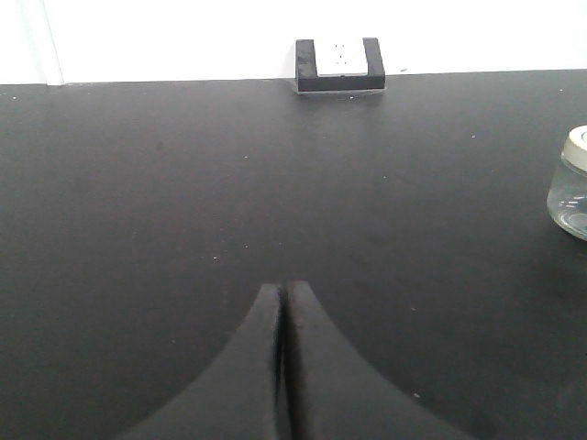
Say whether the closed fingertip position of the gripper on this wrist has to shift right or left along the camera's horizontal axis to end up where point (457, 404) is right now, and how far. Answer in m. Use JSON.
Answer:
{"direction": "right", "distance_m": 0.096}

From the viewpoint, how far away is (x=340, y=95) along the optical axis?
0.74 m

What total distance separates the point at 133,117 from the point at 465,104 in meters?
0.50

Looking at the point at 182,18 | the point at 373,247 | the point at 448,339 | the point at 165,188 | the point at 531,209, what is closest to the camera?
the point at 448,339

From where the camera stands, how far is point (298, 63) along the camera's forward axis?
0.77 m

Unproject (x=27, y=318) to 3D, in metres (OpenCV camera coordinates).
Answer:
(-0.177, 0.082, 0.315)

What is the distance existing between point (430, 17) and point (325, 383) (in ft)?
2.78

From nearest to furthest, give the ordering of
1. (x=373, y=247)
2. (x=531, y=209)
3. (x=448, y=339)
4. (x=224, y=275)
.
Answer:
(x=448, y=339) → (x=224, y=275) → (x=373, y=247) → (x=531, y=209)

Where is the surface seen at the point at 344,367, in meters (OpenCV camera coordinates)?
(0.010, 0.028, 0.077)

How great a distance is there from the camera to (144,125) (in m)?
0.64

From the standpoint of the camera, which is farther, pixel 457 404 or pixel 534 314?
pixel 534 314

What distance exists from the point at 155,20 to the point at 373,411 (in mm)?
830

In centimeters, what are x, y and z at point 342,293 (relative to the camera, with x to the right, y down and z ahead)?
(4.3, 6.8, 33.1)

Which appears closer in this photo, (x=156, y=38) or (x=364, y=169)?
(x=364, y=169)

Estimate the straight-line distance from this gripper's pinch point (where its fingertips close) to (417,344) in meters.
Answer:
0.20

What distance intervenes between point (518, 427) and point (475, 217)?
0.21 metres

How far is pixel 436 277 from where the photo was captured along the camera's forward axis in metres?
0.35

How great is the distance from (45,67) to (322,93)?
49.2cm

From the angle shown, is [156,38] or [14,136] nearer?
[14,136]

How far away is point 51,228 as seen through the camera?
41.1 cm

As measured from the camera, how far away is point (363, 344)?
0.29 m

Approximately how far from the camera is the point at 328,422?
6.0 centimetres

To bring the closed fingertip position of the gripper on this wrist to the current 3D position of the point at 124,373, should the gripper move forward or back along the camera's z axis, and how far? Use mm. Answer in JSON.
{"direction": "forward", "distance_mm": 154}

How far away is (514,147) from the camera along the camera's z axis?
55.6 cm

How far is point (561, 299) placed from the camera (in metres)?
0.32

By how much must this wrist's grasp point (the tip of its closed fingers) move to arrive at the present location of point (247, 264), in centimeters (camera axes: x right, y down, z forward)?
(-2.9, 2.2, 24.3)

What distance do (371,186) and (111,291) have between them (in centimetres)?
27.1
